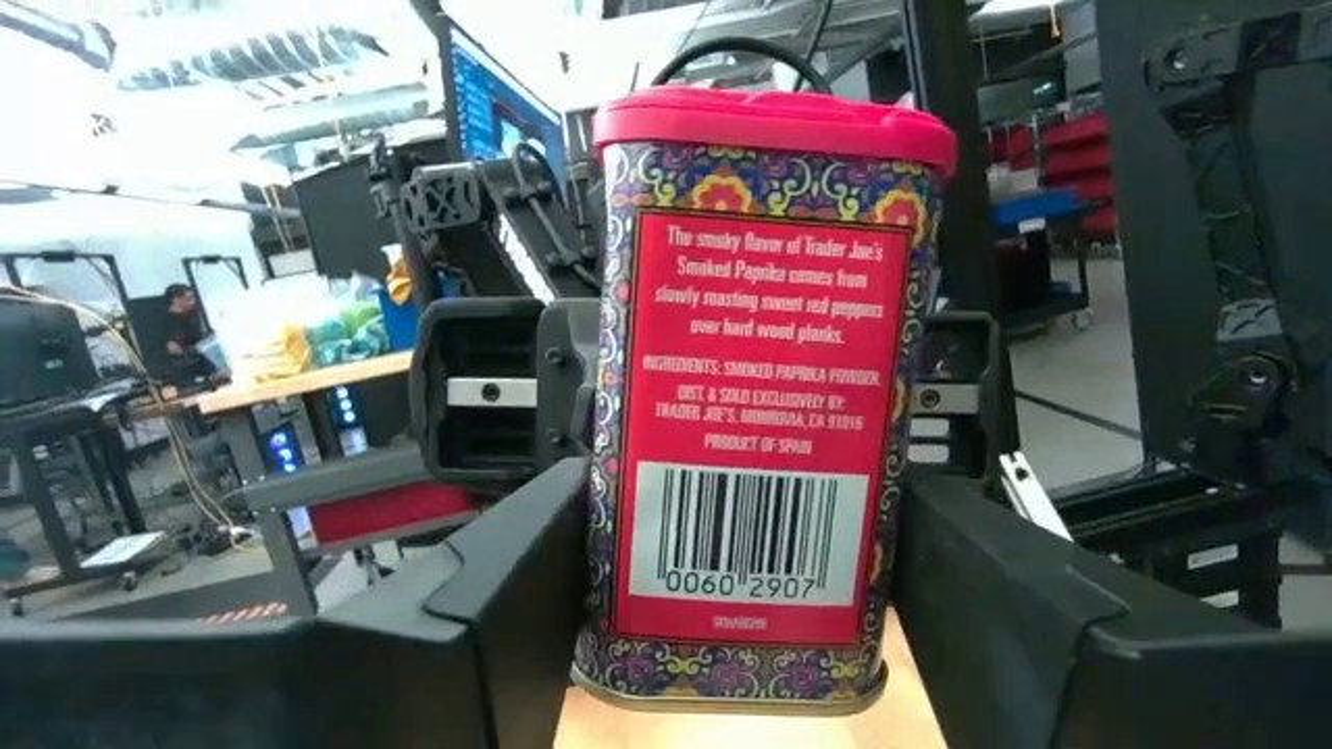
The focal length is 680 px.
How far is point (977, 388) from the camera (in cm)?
21.4
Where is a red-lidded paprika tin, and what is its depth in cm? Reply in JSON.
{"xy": [775, 188], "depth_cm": 8.1}
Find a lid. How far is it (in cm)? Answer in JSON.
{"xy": [779, 121], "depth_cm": 7.8}
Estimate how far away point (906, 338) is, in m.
0.09
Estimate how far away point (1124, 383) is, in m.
3.52
